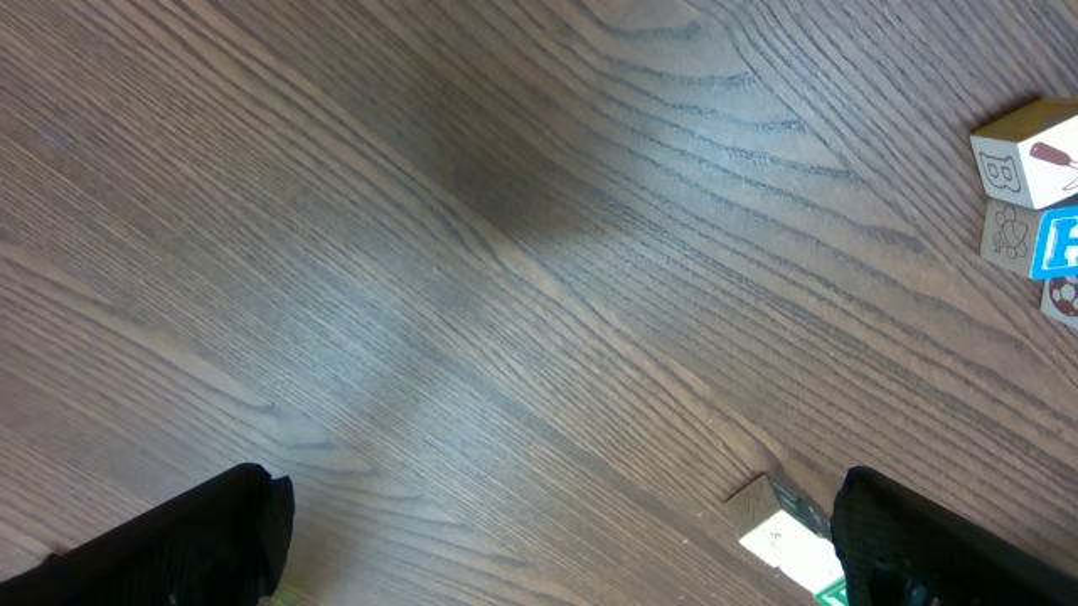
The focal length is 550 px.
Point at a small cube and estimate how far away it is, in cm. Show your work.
Position in the image: (1028, 143)
Endpoints: (1024, 108), (1024, 206)
Apparent size = 206 - 108 = 98 px
Physical size ≈ 4.0 cm
Depth = focal length * physical size / apparent size = 550 * 4.0 / 98 = 22.4 cm
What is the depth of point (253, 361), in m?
0.294
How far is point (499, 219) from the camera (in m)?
0.258
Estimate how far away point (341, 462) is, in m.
0.319
